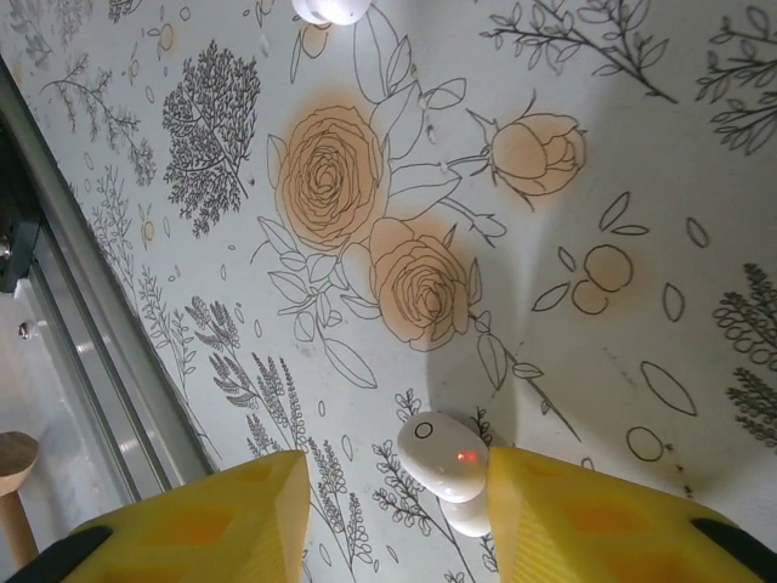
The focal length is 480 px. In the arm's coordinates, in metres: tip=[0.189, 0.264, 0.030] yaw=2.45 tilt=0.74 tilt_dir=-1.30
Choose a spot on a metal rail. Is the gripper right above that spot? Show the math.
Metal rail: at (85, 366)
Where the gripper would land: (424, 456)
Error right in the picture: about -0.215 m
Error up in the picture: about -0.007 m, after correcting for the viewing angle (in raw pixels, the point is above the landing spot)
Picture right, in the arm's axes = (cos(yaw), sin(yaw)) = (cos(2.45), sin(2.45)) = (-0.770, 0.638)
Picture up, in the arm's axes = (-sin(yaw), cos(yaw)) = (-0.638, -0.770)
Move = error right * picture right + error up * picture up = -0.215 * (-0.770, 0.638) + (-0.007) * (-0.638, -0.770) = (0.170, -0.132) m
New position = tip + move = (0.189, 0.264) + (0.170, -0.132) = (0.359, 0.132) m
Distance to move = sqrt(0.170^2 + (-0.132)^2) = 0.215 m
Lined up (within 0.02 m)? 0.215 >= 0.02, so no
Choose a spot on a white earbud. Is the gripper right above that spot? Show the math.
White earbud: at (443, 459)
Where the gripper would land: (424, 456)
Error right in the picture: about 0.003 m
Error up in the picture: about -0.001 m
Picture right, in the arm's axes = (cos(yaw), sin(yaw)) = (cos(2.45), sin(2.45)) = (-0.770, 0.638)
Picture up, in the arm's axes = (-sin(yaw), cos(yaw)) = (-0.638, -0.770)
Move = error right * picture right + error up * picture up = 0.003 * (-0.770, 0.638) + (-0.001) * (-0.638, -0.770) = (-0.002, 0.003) m
New position = tip + move = (0.189, 0.264) + (-0.002, 0.003) = (0.187, 0.267) m
Distance to move = sqrt((-0.002)^2 + 0.003^2) = 0.004 m
Lined up (within 0.02 m)? 0.004 < 0.02, so yes
